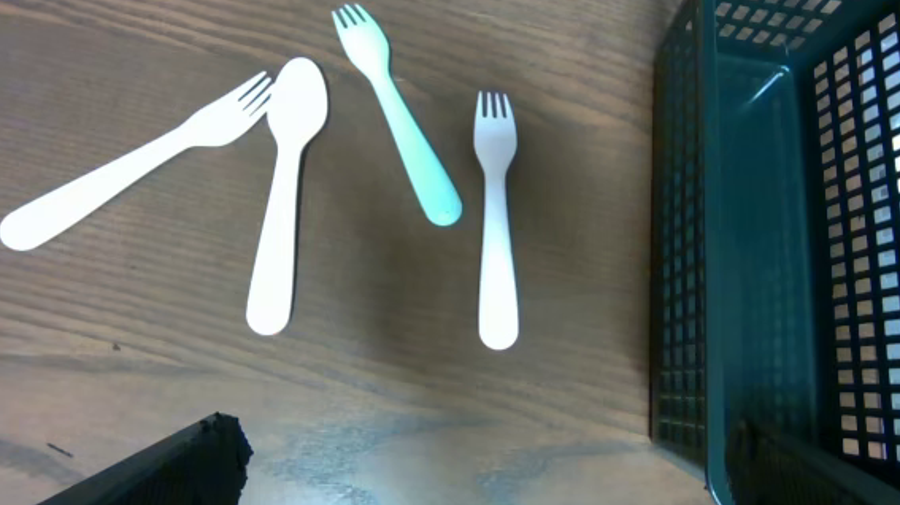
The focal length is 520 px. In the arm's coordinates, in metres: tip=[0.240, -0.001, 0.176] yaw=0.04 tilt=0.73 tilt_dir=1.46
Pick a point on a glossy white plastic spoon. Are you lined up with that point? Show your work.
Glossy white plastic spoon: at (297, 108)
Where the gripper would land, going straight down: (431, 416)
Gap right in the picture ~ -0.085 m
Gap up in the picture ~ 0.174 m
Picture right, in the arm's axes = (cos(yaw), sin(yaw)) = (cos(0.04), sin(0.04)) = (0.999, 0.040)
Picture up, in the arm's axes = (-sin(yaw), cos(yaw)) = (-0.040, 0.999)
Move = gap right * picture right + gap up * picture up = -0.085 * (0.999, 0.040) + 0.174 * (-0.040, 0.999) = (-0.092, 0.170) m
Goal = tip + move = (0.240, -0.001) + (-0.092, 0.170) = (0.148, 0.169) m
Distance to move = sqrt((-0.092)**2 + 0.170**2) = 0.193 m
Lined up (within 0.02 m)? 0.193 >= 0.02, so no
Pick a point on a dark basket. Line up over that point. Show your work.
Dark basket: at (813, 326)
Where the gripper would land, going straight down: (431, 416)
Gap right in the picture ~ 0.228 m
Gap up in the picture ~ 0.053 m
Picture right, in the arm's axes = (cos(yaw), sin(yaw)) = (cos(0.04), sin(0.04)) = (0.999, 0.040)
Picture up, in the arm's axes = (-sin(yaw), cos(yaw)) = (-0.040, 0.999)
Move = gap right * picture right + gap up * picture up = 0.228 * (0.999, 0.040) + 0.053 * (-0.040, 0.999) = (0.226, 0.062) m
Goal = tip + move = (0.240, -0.001) + (0.226, 0.062) = (0.466, 0.061) m
Distance to move = sqrt(0.226**2 + 0.062**2) = 0.234 m
Lined up to begin with (within 0.02 m)? 0.234 >= 0.02, so no
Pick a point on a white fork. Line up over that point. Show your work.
White fork: at (496, 135)
Where the gripper would land, going straight down: (431, 416)
Gap right in the picture ~ 0.034 m
Gap up in the picture ~ 0.165 m
Picture right, in the arm's axes = (cos(yaw), sin(yaw)) = (cos(0.04), sin(0.04)) = (0.999, 0.040)
Picture up, in the arm's axes = (-sin(yaw), cos(yaw)) = (-0.040, 0.999)
Move = gap right * picture right + gap up * picture up = 0.034 * (0.999, 0.040) + 0.165 * (-0.040, 0.999) = (0.027, 0.166) m
Goal = tip + move = (0.240, -0.001) + (0.027, 0.166) = (0.267, 0.165) m
Distance to move = sqrt(0.027**2 + 0.166**2) = 0.168 m
Lined up to begin with (within 0.02 m)? 0.168 >= 0.02, so no
